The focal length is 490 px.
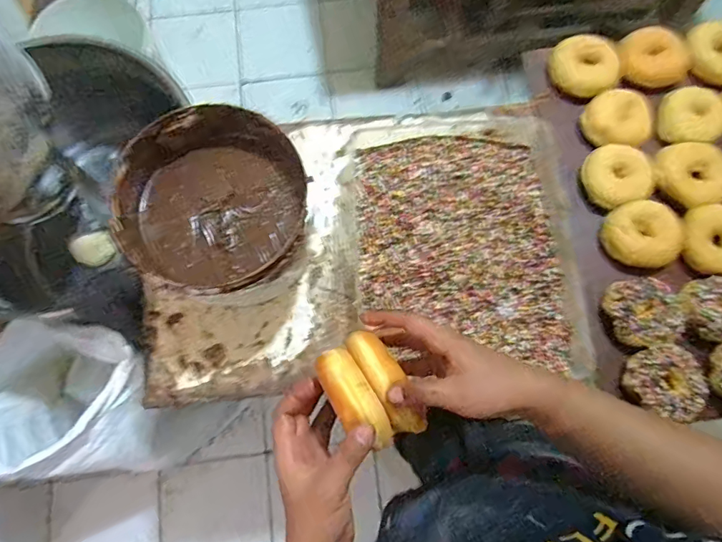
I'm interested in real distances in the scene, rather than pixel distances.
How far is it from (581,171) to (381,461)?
3.258 ft

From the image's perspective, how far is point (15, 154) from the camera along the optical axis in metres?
0.71

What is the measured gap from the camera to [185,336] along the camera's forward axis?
0.66 meters

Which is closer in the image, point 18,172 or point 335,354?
point 335,354

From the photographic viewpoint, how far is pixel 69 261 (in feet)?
3.62

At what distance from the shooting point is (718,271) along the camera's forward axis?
65.7cm

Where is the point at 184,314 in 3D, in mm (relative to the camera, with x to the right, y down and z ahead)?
(-241, 60, 668)

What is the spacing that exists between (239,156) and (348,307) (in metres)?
0.24

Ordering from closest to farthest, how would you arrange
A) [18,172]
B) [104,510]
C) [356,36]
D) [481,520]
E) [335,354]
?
[481,520] < [335,354] < [18,172] < [104,510] < [356,36]

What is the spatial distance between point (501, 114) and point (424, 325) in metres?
0.47

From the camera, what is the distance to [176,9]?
190.6 cm

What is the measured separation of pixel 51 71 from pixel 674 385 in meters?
1.26

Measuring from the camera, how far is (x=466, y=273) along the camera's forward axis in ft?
2.16

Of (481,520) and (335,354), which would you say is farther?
(335,354)

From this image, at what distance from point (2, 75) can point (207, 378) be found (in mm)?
513

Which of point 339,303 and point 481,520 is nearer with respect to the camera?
point 481,520

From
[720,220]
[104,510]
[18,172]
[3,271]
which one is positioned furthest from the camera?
[104,510]

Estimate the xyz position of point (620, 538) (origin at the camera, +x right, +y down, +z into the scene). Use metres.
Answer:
(0.153, 0.158, 0.283)

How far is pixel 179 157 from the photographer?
58.3 cm

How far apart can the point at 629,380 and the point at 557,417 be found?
0.27 m

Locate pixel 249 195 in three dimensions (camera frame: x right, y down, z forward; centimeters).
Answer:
(-13.5, -9.1, 59.0)

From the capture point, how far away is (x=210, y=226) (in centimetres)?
57.9

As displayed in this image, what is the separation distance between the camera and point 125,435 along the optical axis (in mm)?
990
